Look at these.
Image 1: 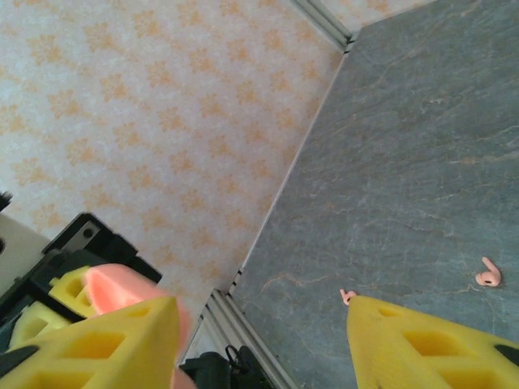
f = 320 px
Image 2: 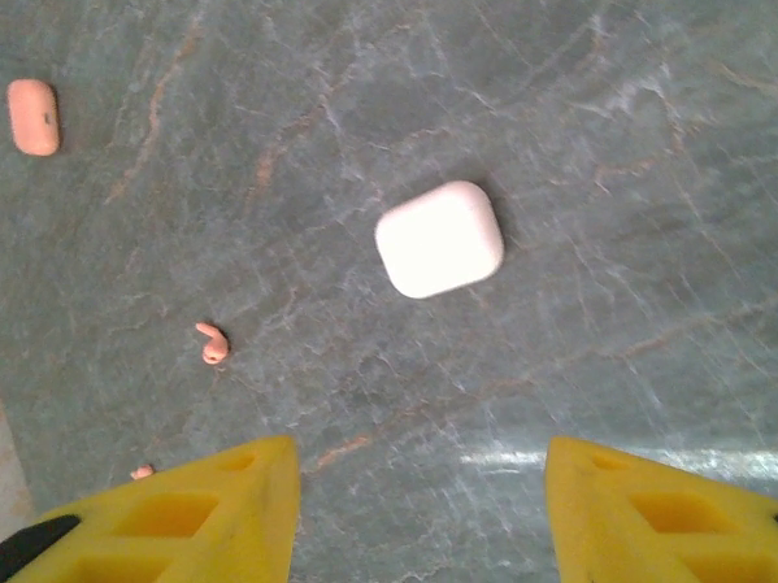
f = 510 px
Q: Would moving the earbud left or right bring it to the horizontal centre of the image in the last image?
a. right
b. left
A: a. right
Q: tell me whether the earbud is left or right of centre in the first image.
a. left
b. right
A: b. right
